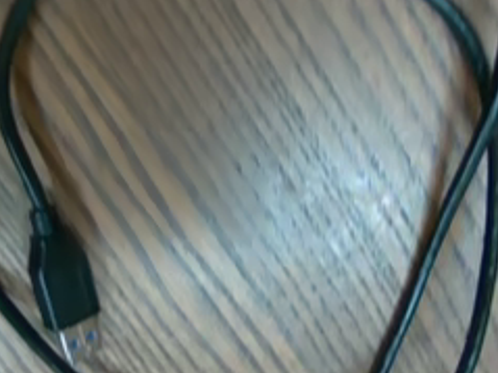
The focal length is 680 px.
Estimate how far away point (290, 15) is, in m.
0.184
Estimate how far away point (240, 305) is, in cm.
21.0
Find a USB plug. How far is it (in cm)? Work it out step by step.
Pixel: (63, 286)
Opposite edges: (31, 286), (92, 272)
Size in pixels = √((92 − 31)² + (286 − 272)²) = 63 px
Physical size ≈ 1.8 cm
Distance from the camera = focal length × physical size / size in pixels = 680 × 1.8 / 63 = 19.4 cm
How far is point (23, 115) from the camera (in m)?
0.188
